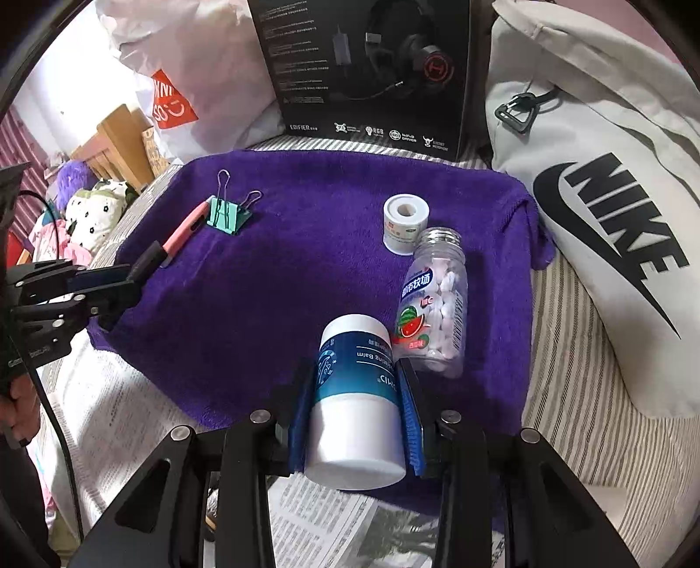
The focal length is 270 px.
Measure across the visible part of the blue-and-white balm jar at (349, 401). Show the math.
True size ≈ 3.1 cm
Edges: (314, 399), (399, 405)
Size in pixels = √((399 - 314)² + (405 - 399)²) = 85 px
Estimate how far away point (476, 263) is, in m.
0.167
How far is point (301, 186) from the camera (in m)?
0.219
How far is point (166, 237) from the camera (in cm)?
22.1
